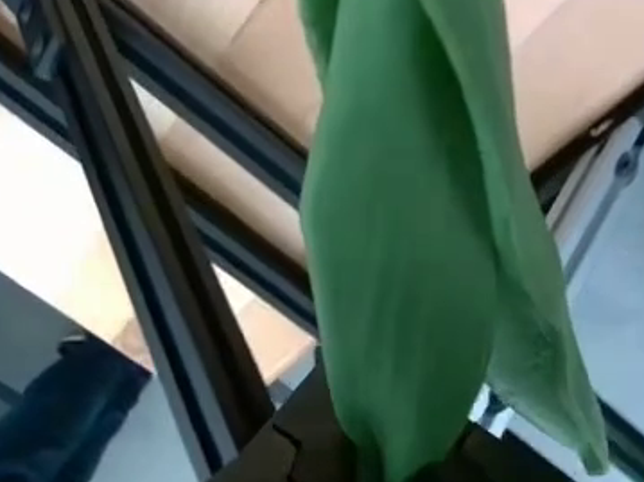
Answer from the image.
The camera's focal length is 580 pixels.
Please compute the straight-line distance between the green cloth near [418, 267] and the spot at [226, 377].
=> 9.7 centimeters.
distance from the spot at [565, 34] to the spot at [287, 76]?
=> 11.7 centimeters.
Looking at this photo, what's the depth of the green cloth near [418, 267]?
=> 7.1 centimeters.
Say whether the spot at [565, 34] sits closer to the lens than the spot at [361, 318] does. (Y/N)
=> N.
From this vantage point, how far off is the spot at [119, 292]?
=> 35.0 centimeters.
